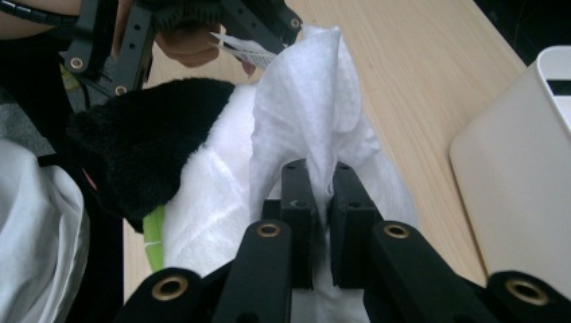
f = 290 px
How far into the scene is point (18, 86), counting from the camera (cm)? 41.7 centimeters
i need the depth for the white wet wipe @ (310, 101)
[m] 0.105 meters
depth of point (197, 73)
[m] 0.393 meters
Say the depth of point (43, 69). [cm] 40.7 centimeters
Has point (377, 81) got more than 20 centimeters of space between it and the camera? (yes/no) yes
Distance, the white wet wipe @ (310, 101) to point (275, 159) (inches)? 1.1 inches
